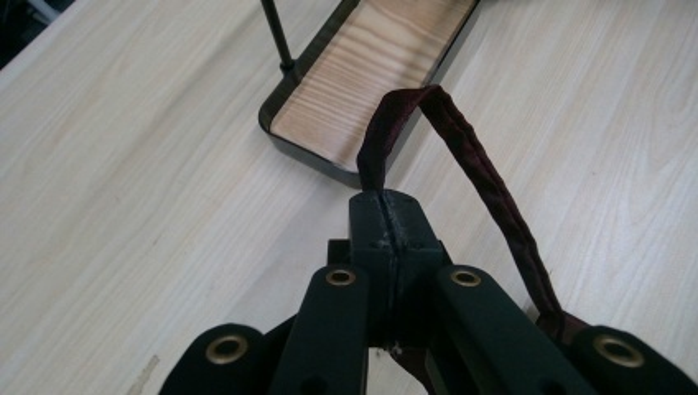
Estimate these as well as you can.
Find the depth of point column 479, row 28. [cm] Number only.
29.9
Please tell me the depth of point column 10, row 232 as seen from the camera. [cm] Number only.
27.9
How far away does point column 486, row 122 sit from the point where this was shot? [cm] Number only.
26.7
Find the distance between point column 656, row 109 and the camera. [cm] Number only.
25.5
